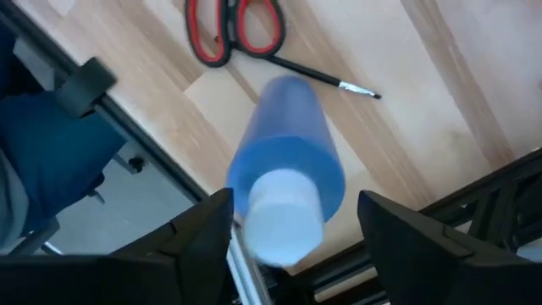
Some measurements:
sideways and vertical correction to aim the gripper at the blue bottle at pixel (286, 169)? 0.5 cm to the left; 1.4 cm up
